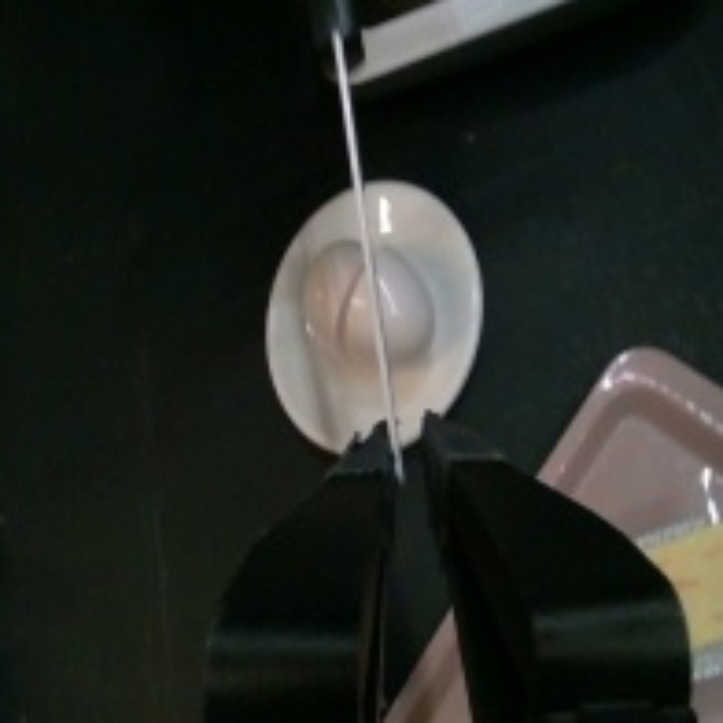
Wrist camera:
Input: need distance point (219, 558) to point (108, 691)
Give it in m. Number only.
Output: 0.081
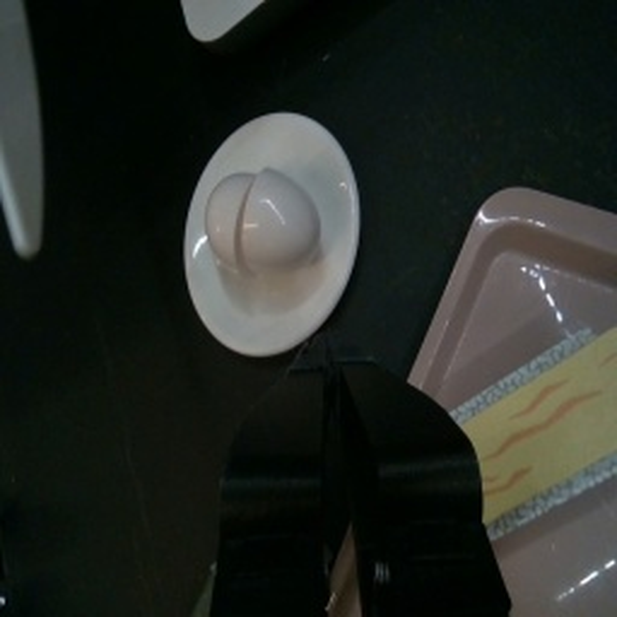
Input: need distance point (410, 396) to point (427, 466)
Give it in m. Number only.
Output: 0.022
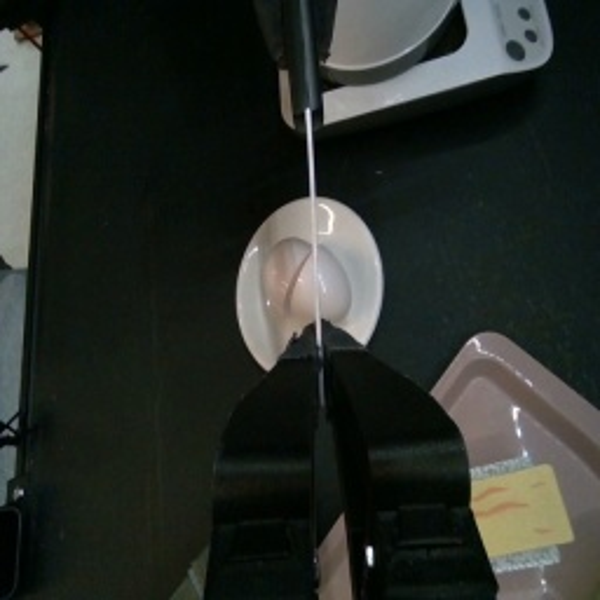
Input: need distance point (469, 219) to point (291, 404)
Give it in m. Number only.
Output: 0.243
